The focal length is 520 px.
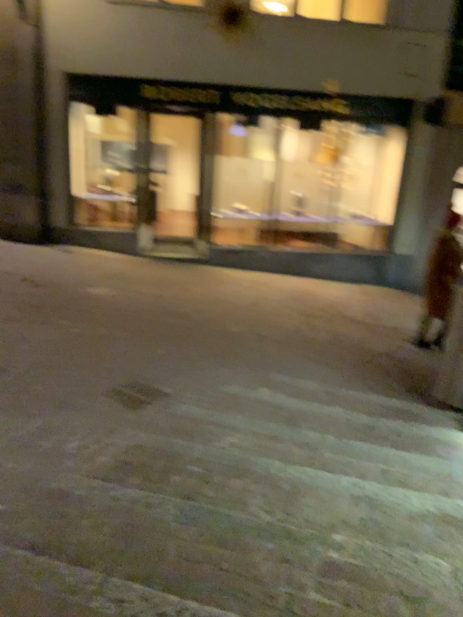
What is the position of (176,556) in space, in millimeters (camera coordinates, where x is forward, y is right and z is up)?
(2047, -215, -1008)

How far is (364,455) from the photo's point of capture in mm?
3248

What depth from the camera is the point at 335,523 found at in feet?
7.82

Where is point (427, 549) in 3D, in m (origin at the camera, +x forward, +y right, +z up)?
(2.23, 0.84, -1.07)

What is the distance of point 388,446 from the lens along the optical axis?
349cm

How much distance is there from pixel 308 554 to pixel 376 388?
2994 mm

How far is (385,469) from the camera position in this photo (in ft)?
10.0

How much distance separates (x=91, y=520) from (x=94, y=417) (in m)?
1.18

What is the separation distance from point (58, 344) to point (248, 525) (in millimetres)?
2817

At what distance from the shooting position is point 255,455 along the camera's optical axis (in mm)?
3059

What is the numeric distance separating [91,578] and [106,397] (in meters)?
1.92

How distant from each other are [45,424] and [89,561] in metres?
1.37

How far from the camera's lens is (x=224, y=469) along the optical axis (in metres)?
2.83

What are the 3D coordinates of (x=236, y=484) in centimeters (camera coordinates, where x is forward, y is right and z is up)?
(267, 3, -94)

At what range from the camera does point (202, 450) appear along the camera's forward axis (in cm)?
306

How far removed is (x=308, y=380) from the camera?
481cm

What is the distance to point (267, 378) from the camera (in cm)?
471
